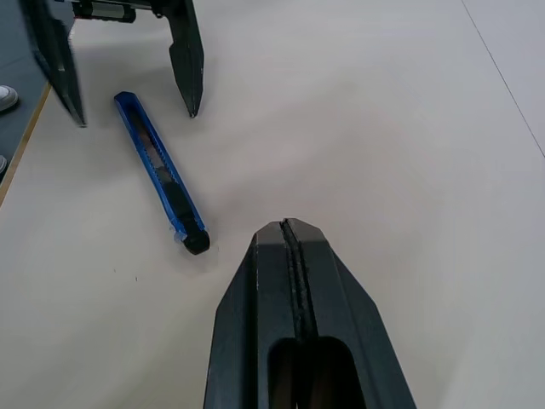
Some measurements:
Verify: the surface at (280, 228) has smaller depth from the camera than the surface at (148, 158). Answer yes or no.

yes

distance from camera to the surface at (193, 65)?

~7.9 in

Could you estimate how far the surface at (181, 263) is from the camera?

~6.5 in

